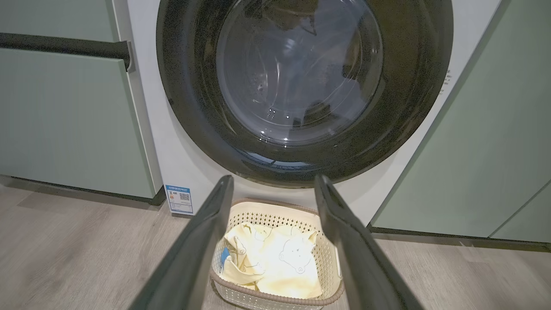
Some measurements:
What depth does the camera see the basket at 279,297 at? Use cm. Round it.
38 centimeters.
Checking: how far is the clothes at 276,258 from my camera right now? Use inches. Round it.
19 inches.
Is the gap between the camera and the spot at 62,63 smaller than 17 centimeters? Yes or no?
No.
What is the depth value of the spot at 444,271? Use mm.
626 millimeters.
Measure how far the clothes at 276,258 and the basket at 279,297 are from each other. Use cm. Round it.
11 centimeters.
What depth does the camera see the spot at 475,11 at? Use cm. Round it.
31 centimeters.
